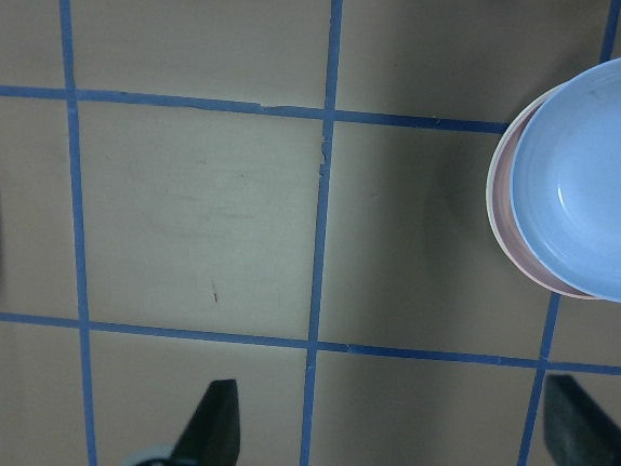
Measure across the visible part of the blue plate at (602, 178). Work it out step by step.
Actual size: about 20.1 cm
Opposite edges: (601, 64), (601, 297)
Size in the image = 297 - 64 = 233 px
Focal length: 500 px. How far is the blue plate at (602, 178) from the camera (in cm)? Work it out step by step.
Depth = focal length * actual size / size in the image = 500 * 20.1 / 233 = 43.1 cm
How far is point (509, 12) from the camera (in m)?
0.439
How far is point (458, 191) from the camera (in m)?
0.482
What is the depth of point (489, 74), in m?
0.453
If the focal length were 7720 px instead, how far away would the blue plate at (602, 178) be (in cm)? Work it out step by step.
Depth = focal length * actual size / size in the image = 7720 * 20.1 / 233 = 666.0 cm
